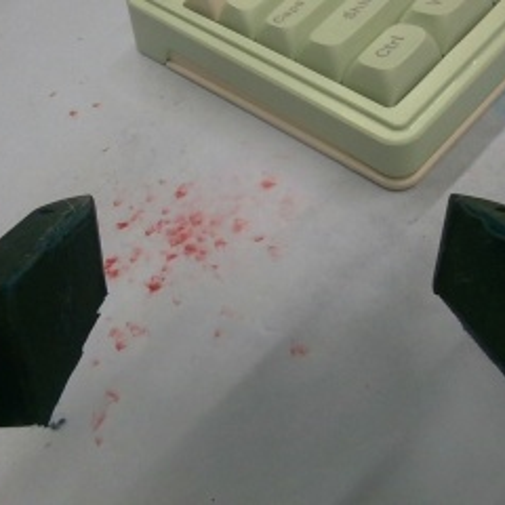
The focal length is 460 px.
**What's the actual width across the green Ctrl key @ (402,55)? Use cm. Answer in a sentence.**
The true width of the green Ctrl key @ (402,55) is 2.2 centimetres.

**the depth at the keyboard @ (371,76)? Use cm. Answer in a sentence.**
The range from the camera to the keyboard @ (371,76) is 12.5 centimetres.

